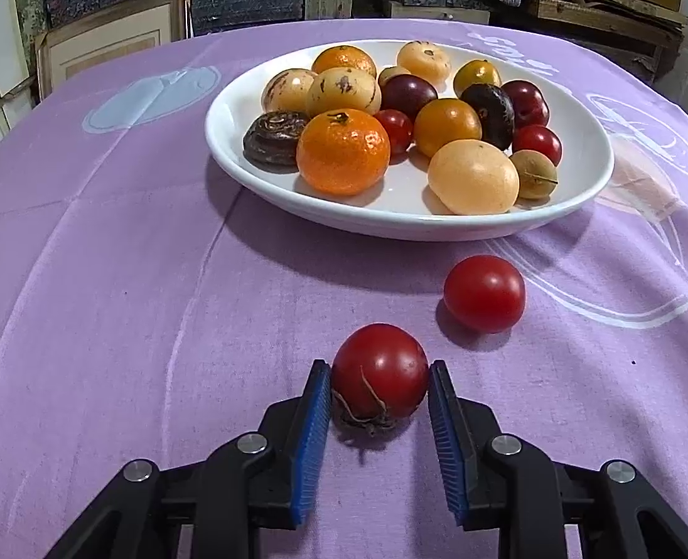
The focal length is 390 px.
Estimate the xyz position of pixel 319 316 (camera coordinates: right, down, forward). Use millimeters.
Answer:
(-10, 15, 157)

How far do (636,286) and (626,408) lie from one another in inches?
2.91

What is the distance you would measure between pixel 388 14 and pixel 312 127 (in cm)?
123.8

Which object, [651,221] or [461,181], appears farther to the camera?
[651,221]

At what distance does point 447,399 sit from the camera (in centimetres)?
9.7

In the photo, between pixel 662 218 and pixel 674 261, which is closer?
pixel 674 261

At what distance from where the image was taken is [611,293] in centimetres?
15.6

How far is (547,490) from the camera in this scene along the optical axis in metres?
0.059

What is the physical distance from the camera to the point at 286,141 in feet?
0.640

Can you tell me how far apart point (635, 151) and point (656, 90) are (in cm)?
165.6

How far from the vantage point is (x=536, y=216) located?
0.138 m

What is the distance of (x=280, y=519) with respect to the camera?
66 mm

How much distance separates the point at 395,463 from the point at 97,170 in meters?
0.283

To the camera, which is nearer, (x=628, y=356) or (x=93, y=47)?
(x=628, y=356)

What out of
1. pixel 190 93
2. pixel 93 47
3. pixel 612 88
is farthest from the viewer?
pixel 93 47

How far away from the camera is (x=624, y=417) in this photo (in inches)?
4.58

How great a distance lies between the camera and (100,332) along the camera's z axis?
6.02 inches

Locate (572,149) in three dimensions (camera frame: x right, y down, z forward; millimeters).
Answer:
(147, -85, 209)

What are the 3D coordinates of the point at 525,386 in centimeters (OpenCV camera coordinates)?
(6.8, 4.1, 13.1)

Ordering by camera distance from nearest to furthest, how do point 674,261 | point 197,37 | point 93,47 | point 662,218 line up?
point 674,261
point 662,218
point 197,37
point 93,47

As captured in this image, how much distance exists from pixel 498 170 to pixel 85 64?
57.05 inches

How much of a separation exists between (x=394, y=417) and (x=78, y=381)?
13.5cm

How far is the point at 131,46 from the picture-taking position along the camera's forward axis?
96.5 cm
